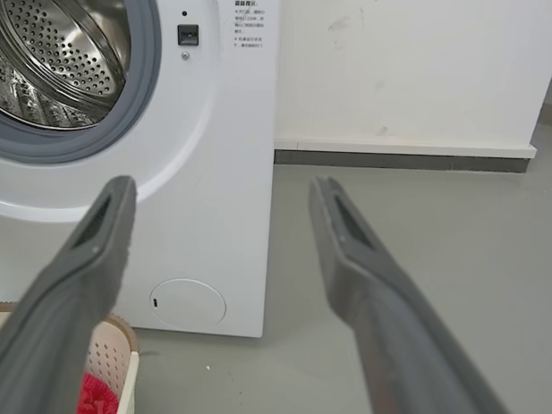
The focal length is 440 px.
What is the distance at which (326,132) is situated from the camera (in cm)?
114.7

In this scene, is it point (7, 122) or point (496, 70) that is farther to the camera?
point (496, 70)

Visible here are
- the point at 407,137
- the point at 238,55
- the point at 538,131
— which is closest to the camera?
the point at 238,55

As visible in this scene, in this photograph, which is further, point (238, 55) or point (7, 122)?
point (7, 122)

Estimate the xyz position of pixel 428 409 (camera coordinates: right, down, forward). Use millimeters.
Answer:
(21, 28, 68)

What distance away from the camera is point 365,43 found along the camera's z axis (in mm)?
1020

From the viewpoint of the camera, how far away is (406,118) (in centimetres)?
112.9

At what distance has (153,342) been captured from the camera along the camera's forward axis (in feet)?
2.336

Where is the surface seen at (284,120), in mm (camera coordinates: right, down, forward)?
(19, -222, 1124)

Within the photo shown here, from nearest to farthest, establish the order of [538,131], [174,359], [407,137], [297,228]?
[174,359] → [297,228] → [407,137] → [538,131]

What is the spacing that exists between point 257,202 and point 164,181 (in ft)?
0.387

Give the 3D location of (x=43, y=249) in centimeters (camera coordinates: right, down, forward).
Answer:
(-32.8, 6.0, 59.6)

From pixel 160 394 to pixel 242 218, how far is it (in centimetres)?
29.5

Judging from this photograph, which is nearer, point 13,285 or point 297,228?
point 13,285

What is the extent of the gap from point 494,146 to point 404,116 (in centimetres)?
24.3

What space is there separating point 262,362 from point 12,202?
0.436 meters

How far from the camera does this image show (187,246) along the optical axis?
1.952 ft

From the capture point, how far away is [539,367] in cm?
73.9

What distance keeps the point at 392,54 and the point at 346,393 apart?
735mm

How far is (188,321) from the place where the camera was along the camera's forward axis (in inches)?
26.88

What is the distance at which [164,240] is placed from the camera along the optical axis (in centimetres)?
58.9

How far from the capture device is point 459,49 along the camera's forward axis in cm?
103.8

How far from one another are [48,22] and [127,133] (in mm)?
453
